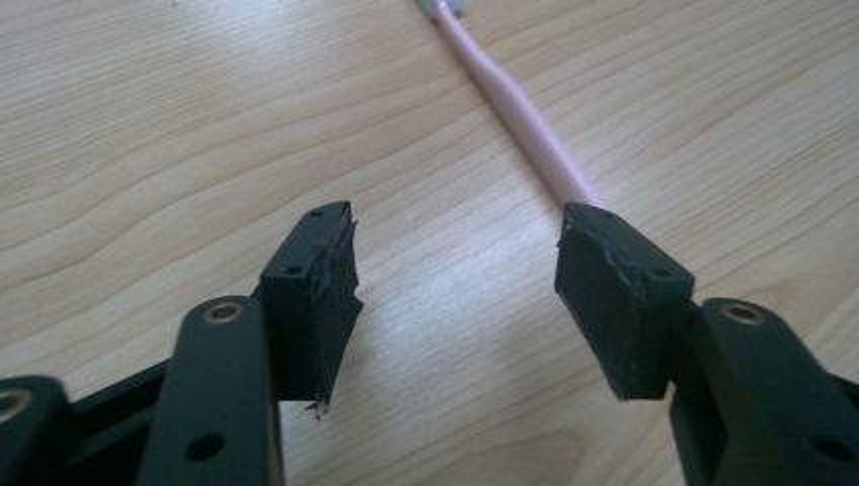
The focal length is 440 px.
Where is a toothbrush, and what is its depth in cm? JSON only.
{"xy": [529, 126], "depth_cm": 15.4}
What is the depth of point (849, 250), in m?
0.143
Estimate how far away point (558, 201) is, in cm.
14.5
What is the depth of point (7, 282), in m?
0.123
